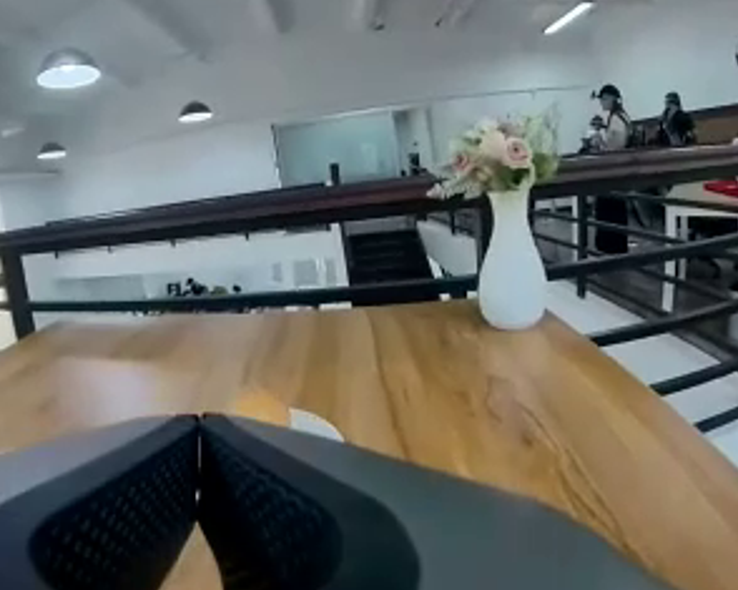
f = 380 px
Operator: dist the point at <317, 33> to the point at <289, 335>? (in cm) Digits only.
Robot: 614.4
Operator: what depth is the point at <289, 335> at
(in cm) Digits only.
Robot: 64.4
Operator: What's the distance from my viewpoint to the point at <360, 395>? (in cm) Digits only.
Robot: 47.1
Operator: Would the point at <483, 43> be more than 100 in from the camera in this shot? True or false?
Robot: True
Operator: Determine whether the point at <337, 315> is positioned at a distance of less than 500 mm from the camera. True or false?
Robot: False
